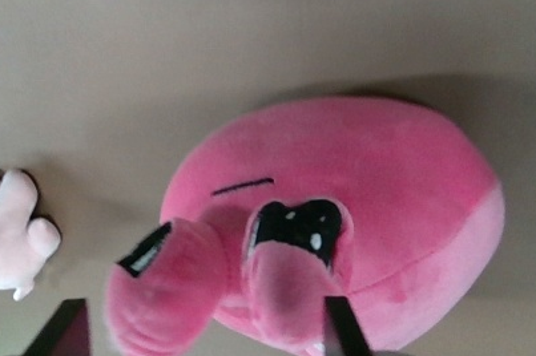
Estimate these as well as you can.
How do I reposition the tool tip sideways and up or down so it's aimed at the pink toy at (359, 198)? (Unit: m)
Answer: 0.063 metres right / 0.023 metres up
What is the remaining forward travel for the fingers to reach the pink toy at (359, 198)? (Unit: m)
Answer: 0.060 metres
